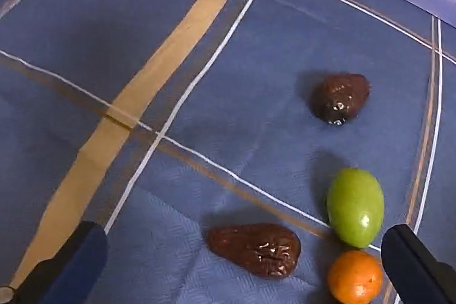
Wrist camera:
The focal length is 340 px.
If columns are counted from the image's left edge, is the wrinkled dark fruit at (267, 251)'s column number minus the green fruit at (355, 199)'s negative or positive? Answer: negative
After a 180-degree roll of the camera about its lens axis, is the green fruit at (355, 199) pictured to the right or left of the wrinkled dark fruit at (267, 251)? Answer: left
